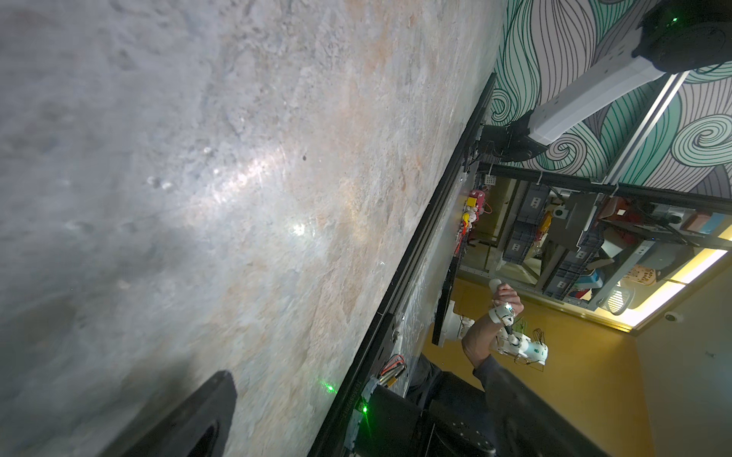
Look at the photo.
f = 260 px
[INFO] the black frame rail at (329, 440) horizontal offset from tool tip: left: 30 millimeters
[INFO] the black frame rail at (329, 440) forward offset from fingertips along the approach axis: 64 millimeters
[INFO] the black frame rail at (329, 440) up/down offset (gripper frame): down: 174 millimeters
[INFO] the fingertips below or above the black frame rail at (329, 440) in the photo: above
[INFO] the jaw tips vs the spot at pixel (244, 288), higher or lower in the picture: lower
